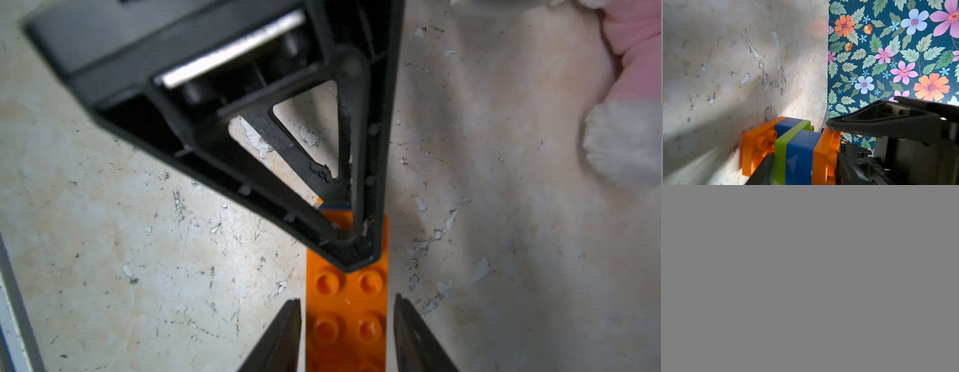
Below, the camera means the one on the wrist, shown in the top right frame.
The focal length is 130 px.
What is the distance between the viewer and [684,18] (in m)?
0.06

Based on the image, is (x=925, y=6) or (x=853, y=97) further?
(x=853, y=97)

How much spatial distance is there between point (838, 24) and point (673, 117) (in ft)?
2.19

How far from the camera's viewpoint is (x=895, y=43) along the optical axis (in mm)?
578

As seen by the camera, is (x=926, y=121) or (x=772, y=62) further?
(x=772, y=62)

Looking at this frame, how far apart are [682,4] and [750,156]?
0.320 feet

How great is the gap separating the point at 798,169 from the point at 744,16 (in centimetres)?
11.5

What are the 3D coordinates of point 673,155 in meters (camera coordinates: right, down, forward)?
(-0.068, 0.029, 0.062)

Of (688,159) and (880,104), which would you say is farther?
(880,104)

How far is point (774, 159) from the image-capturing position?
91 millimetres

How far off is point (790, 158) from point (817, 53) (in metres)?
0.32

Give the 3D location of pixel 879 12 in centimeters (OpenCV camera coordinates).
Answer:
(29.5, -32.7, 55.5)

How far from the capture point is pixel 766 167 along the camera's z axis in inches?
3.07

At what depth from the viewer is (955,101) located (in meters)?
0.59

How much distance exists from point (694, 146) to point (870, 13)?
0.69m

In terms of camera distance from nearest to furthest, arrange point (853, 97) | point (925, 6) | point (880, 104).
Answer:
point (880, 104) < point (925, 6) < point (853, 97)

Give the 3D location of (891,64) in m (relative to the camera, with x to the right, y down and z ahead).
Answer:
(0.375, -0.126, 0.611)

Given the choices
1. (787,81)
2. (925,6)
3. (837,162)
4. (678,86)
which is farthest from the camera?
(925,6)

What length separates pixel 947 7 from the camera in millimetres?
494

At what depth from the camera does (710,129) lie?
0.08m

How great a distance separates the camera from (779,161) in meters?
0.09

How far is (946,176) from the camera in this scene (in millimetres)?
90
